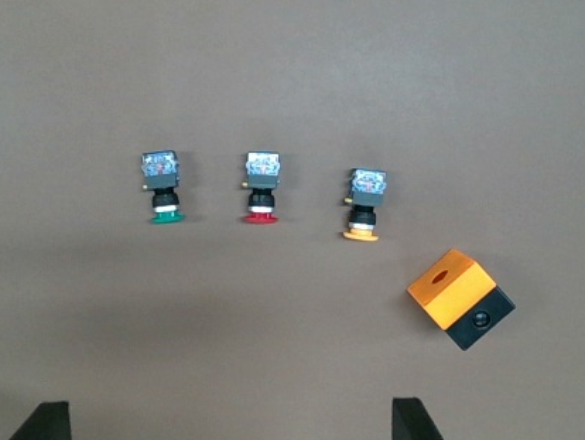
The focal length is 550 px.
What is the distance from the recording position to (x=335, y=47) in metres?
0.60

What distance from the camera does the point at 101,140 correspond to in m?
0.61

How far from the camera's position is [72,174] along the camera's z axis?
2.004 ft

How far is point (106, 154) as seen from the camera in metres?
0.61

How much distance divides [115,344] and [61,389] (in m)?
0.09

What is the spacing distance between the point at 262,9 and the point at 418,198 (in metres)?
0.27

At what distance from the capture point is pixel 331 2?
1.937ft

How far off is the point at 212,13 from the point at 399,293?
1.244 feet

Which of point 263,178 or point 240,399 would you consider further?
point 240,399

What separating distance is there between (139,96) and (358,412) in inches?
17.71

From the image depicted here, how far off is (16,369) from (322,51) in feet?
1.70

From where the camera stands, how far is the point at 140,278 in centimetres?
63.1

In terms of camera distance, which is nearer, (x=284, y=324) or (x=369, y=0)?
(x=369, y=0)

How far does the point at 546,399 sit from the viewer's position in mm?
669

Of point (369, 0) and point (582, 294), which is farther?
point (582, 294)

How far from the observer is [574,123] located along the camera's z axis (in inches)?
24.35

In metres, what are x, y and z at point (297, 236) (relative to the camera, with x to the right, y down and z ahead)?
(0.005, 0.019, 0.630)

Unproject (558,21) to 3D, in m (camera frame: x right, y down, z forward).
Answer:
(0.290, -0.216, 0.601)

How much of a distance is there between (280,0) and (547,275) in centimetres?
43.5

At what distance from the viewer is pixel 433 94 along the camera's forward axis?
61.0cm

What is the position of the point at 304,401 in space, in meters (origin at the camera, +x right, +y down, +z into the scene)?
(0.014, 0.217, 0.661)
